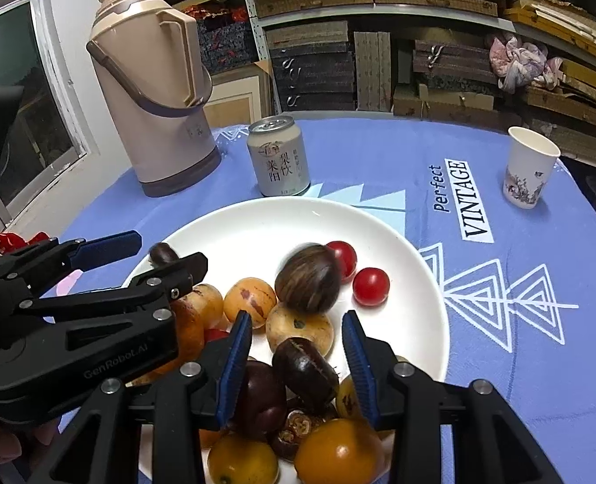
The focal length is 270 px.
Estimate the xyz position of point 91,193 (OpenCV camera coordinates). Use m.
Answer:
(-1.038, -0.257, 1.066)

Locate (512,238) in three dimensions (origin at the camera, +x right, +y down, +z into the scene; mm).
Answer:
(223, -6, 219)

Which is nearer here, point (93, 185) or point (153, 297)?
point (153, 297)

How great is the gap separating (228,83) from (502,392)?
56.25 inches

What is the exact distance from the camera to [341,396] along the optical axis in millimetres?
116

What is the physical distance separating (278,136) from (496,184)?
0.286 meters

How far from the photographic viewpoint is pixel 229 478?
0.283 feet

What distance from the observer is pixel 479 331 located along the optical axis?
0.536 ft

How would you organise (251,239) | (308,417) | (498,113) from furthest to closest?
(498,113) → (251,239) → (308,417)

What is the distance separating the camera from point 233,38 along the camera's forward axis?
109.1cm

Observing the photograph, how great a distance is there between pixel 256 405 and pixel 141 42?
430mm

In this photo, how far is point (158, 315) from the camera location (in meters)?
0.087

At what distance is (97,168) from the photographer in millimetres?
1071

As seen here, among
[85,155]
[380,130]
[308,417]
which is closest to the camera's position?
[308,417]

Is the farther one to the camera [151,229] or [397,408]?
[151,229]

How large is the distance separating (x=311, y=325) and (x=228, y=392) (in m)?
0.090

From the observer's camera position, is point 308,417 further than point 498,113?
No

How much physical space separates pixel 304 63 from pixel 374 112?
40.2 cm

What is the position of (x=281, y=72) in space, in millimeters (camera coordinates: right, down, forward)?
(-79, -825, 1138)

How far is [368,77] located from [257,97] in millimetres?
521

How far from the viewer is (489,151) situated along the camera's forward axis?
34.5 centimetres

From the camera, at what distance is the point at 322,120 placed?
1.650ft

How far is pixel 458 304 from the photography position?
18.4 centimetres
